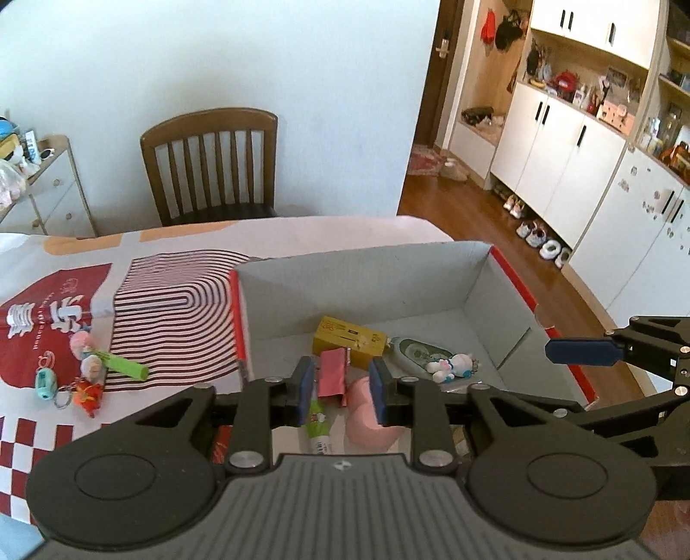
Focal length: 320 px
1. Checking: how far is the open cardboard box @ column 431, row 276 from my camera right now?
Approximately 35.3 cm.
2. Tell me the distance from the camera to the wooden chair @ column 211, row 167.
Approximately 101.7 cm.
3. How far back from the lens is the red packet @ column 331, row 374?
Approximately 29.6 cm.
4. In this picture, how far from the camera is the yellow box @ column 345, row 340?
Approximately 32.2 cm.
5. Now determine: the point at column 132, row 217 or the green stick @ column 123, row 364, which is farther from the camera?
The point at column 132, row 217.
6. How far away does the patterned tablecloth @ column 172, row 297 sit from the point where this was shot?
Approximately 35.8 cm.
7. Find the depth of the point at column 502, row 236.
Approximately 200.3 cm.
